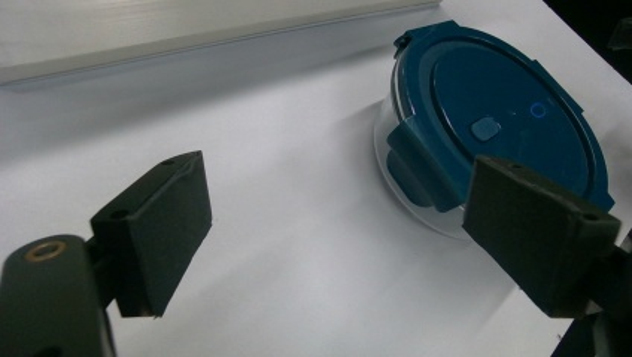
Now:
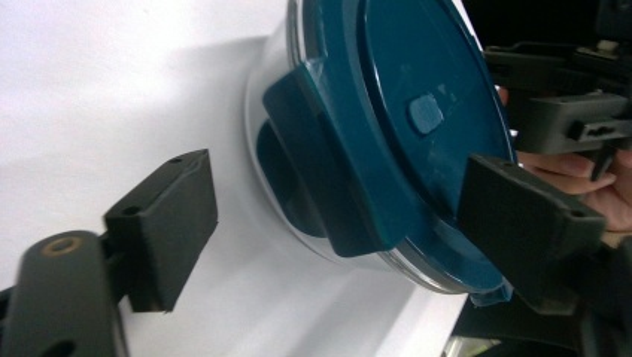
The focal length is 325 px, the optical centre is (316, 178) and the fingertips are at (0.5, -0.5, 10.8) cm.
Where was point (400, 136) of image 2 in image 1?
[466, 145]
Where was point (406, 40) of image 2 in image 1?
[468, 88]
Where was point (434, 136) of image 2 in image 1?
[494, 140]
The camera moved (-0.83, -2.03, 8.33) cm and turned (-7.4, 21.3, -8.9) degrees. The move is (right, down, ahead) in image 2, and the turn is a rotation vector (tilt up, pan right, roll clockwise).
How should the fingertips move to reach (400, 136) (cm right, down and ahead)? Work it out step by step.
Match in image 1: (466, 145)
Lens distortion: small
With the camera's turn undone = (466, 145) rotated by (7.4, -21.3, 8.9) degrees = (343, 120)
Shift in x = 343 − 400 = -57 px
Pixels from centre = 343 − 316 = 27 px
Depth = (focal length × move right − pixels from centre × move ahead) / shift = (325 × (-0.83) − 27 × 8.33) / (-57) = (-269.75 − 224.91) / (-57) = -494.66 / (-57) = 8.7 cm
Right of the camera = (x − centre x) × depth / focal length = (400 − 316) × 8.7 / 325 = 2.2 cm
Down from the camera = (y − centre y) × depth / focal length = (136 − 178) × 8.7 / 325 = -1.1 cm
From the fingertips = (right, down, depth) − fingertips = (2.2, -1.1, 8.7) − (0.5, -0.5, 10.8) = (1.7, -0.6, -2.1) cm
Between the fingers? maybe
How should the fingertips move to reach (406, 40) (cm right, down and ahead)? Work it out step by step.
Match in image 1: (468, 88)
Lens distortion: small
With the camera's turn undone = (468, 88) rotated by (7.4, -21.3, 8.9) degrees = (355, 67)
Shift in x = 355 − 406 = -51 px
Pixels from centre = 355 − 316 = 39 px
Depth = (focal length × move right − pixels from centre × move ahead) / shift = (325 × (-0.83) − 39 × 8.33) / (-51) = (-269.75 − 324.87) / (-51) = -594.62 / (-51) = 11.7 cm
Right of the camera = (x − centre x) × depth / focal length = (406 − 316) × 11.7 / 325 = 3.2 cm
Down from the camera = (y − centre y) × depth / focal length = (40 − 178) × 11.7 / 325 = -5.0 cm
From the fingertips = (right, down, depth) − fingertips = (3.2, -5.0, 11.7) − (0.5, -0.5, 10.8) = (2.7, -4.5, 0.9) cm
Between the fingers? no
